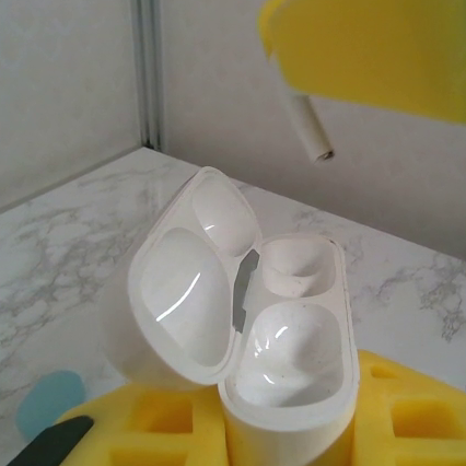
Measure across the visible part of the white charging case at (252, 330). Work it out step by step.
Physical span ≈ 4.3 cm
Endpoints: (148, 230), (350, 424)
Apparent span = √((350 − 148)² + (424 − 230)²) = 280 px
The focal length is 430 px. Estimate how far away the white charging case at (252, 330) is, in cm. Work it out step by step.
Depth = focal length × physical span / apparent span = 430 × 4.3 / 280 = 6.6 cm
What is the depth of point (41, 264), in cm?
52.3
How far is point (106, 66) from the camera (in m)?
0.720
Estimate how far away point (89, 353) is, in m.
0.429
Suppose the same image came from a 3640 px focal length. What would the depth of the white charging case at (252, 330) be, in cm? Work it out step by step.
Depth = focal length × physical span / apparent span = 3640 × 4.3 / 280 = 55.9 cm
